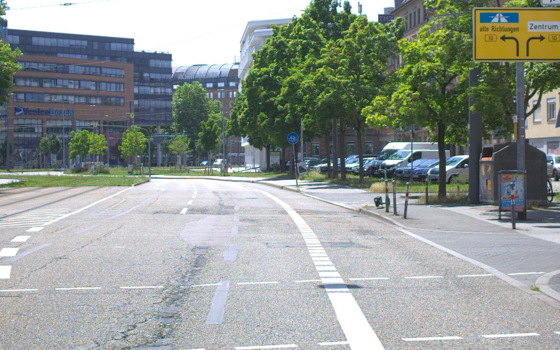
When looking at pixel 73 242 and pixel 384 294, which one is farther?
pixel 73 242

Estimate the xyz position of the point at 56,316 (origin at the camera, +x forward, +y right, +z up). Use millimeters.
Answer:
(10398, -2148, -1354)

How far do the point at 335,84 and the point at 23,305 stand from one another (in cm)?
4614

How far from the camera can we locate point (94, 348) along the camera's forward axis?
877cm

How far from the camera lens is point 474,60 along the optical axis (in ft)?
97.5

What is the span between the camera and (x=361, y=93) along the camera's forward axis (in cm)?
5690

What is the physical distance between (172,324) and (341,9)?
186ft

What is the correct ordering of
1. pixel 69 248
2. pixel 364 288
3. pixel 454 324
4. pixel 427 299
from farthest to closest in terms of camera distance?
1. pixel 69 248
2. pixel 364 288
3. pixel 427 299
4. pixel 454 324

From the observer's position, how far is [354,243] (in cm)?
1934

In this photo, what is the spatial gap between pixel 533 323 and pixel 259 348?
2726mm

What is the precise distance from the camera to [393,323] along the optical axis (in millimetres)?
10023

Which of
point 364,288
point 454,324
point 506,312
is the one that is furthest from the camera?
point 364,288

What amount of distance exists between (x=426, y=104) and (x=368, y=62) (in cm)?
2270

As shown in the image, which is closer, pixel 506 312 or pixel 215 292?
pixel 506 312

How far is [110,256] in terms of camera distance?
54.1 feet

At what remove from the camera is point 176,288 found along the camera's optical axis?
12552 millimetres

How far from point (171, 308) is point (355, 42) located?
44.5 m

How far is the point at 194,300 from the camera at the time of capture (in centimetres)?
1163

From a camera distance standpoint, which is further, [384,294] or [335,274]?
[335,274]

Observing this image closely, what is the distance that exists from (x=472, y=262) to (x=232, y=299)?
5152mm

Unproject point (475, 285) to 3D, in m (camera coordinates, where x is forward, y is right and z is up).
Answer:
(12.82, 2.33, -1.31)

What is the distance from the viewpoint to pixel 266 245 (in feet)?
62.0

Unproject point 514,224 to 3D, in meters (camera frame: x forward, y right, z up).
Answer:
(24.41, 5.31, -1.11)
